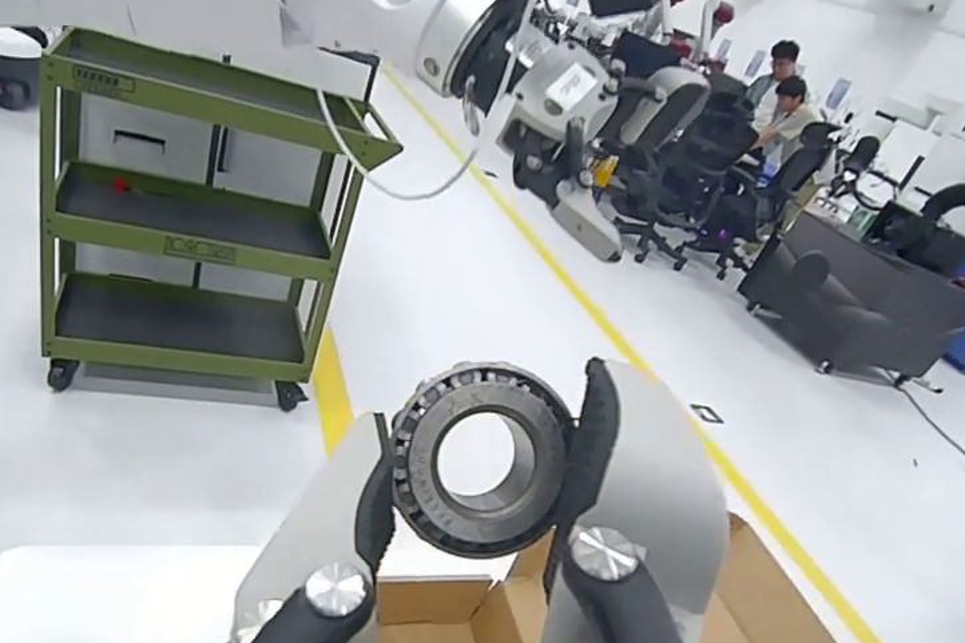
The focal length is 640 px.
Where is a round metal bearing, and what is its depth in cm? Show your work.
Pixel: (501, 518)
Edges: (483, 364), (483, 556)
Size in pixels = 556 - 364 = 192 px
Physical size ~ 3.7 cm
Depth = focal length * physical size / size in pixels = 640 * 3.7 / 192 = 12.3 cm
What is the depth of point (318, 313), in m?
1.610
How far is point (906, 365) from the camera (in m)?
3.273
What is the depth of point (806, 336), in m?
3.292
